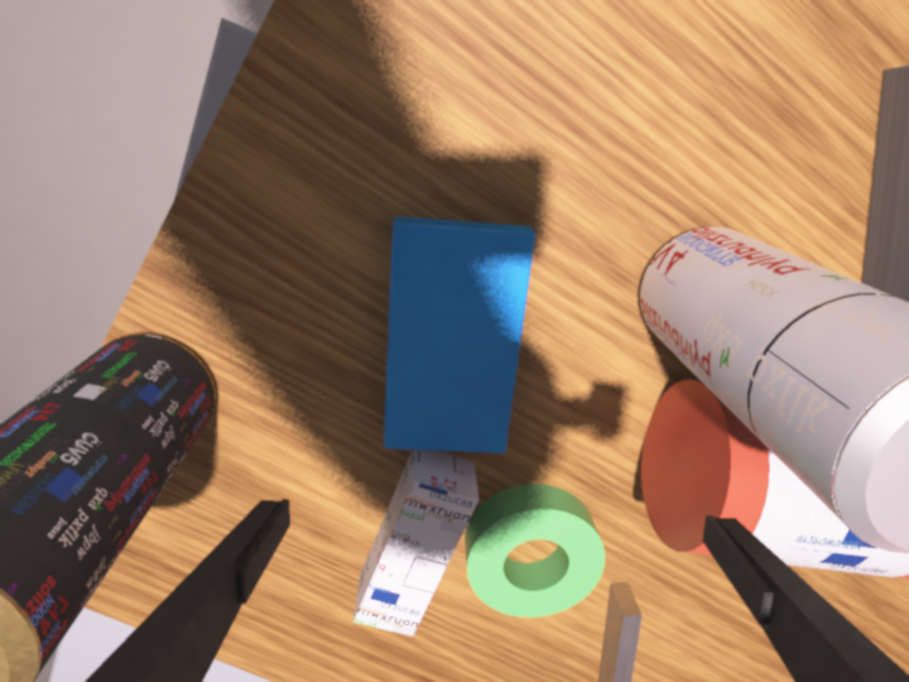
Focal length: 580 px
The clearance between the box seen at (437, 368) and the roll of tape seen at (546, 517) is 3 centimetres.
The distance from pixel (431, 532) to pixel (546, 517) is 5 centimetres.
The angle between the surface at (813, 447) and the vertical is 0°.
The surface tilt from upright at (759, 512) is 81°.
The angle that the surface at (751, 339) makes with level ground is 90°.
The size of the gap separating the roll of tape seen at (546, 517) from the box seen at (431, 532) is 1 centimetre.
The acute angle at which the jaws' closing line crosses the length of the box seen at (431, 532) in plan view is 70°.
